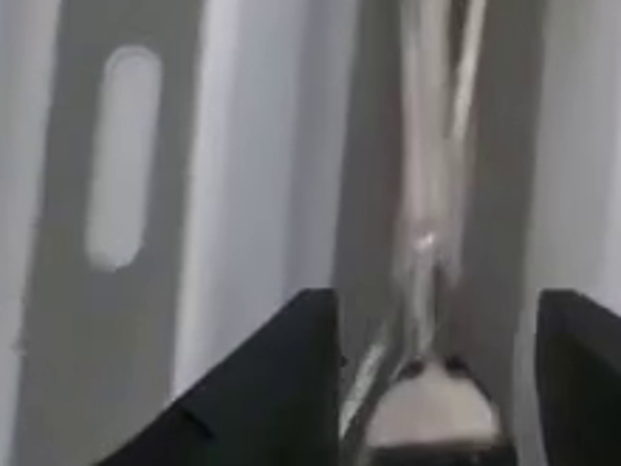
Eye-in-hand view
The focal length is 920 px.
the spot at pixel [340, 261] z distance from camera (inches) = 6.6
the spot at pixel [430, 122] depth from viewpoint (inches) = 6.2
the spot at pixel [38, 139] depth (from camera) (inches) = 7.0
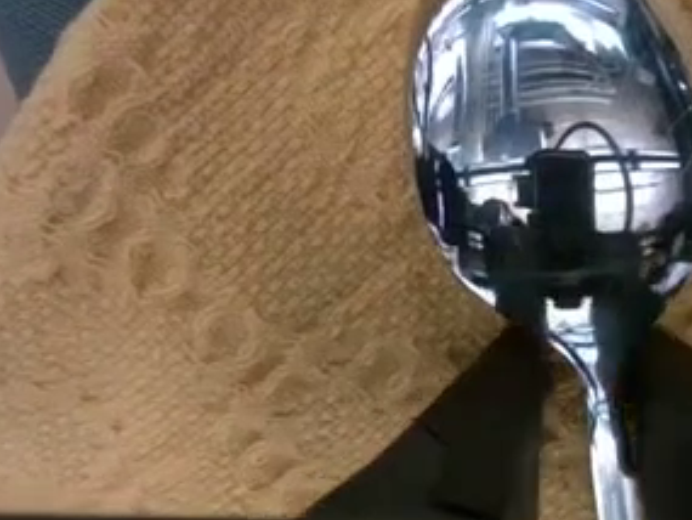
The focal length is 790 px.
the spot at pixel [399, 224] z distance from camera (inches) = 4.0
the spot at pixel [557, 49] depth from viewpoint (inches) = 3.1
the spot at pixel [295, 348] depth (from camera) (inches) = 4.3
